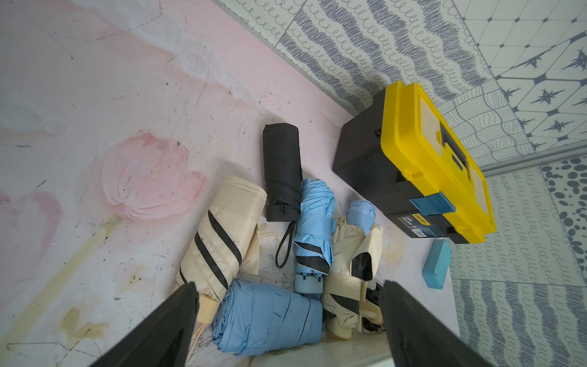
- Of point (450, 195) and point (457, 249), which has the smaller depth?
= point (450, 195)
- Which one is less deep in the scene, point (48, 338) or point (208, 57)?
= point (48, 338)
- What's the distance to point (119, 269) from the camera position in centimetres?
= 21.9
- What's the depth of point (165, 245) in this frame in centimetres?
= 24.9
